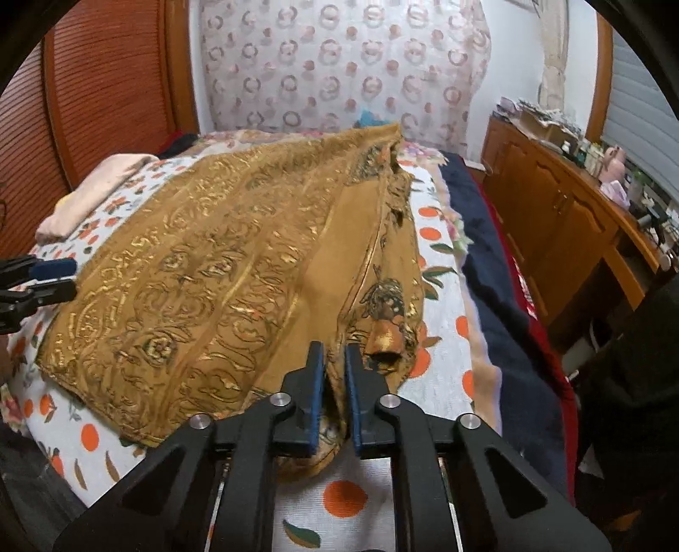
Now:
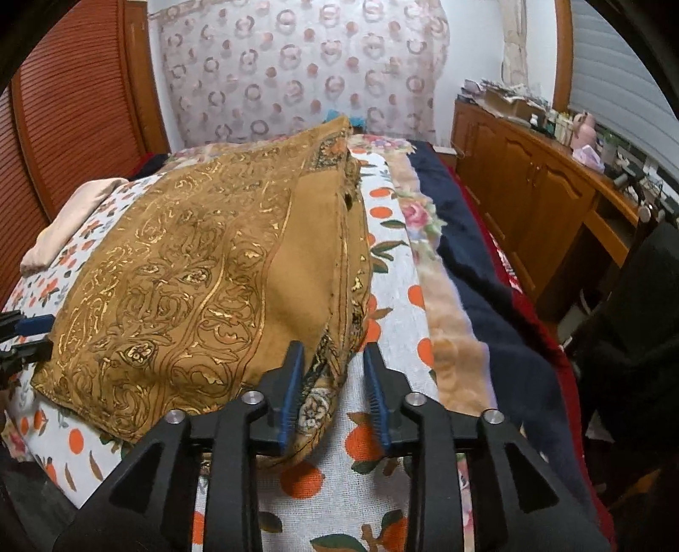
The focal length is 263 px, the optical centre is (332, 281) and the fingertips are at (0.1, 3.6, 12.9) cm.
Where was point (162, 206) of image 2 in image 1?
[199, 192]
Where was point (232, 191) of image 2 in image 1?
[271, 185]
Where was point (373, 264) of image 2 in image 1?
[425, 290]
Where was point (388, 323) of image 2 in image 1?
[437, 352]
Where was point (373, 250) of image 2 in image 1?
[424, 274]
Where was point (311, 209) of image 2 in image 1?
[354, 217]
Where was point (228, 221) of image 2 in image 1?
[265, 220]
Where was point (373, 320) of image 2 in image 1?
[423, 348]
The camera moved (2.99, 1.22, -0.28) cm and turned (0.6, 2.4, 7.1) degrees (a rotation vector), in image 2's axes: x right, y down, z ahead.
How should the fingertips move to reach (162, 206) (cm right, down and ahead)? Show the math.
In image 1: (199, 192)
Lens distortion: too large to triangulate
Depth: about 25.0 cm
Right of the camera: about -19.8 cm
Down from the camera: about -8.8 cm
From the fingertips = (right, down, depth) - fingertips = (-19.8, -8.8, 25.0) - (0.1, 3.6, 12.9) = (-19.9, -12.4, 12.1) cm
Between the fingers? no
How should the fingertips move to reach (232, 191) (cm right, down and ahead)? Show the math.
In image 1: (271, 185)
Lens distortion: too large to triangulate
Depth: about 25.4 cm
Right of the camera: about -10.7 cm
Down from the camera: about -9.6 cm
From the fingertips = (right, down, depth) - fingertips = (-10.7, -9.6, 25.4) - (0.1, 3.6, 12.9) = (-10.8, -13.2, 12.5) cm
Between the fingers? no
